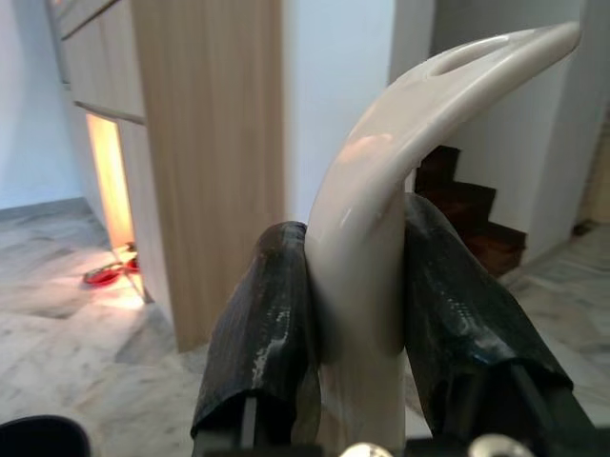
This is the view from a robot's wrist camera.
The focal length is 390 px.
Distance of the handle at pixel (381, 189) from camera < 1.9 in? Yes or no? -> no
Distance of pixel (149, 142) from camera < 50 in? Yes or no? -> yes
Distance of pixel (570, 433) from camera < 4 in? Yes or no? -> yes
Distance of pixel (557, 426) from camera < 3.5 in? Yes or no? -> yes
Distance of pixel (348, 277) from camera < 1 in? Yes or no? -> no
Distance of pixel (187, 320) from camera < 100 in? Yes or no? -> yes
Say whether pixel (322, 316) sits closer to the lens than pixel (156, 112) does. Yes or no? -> yes
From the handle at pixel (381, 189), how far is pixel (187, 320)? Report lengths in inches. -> 51.1 in
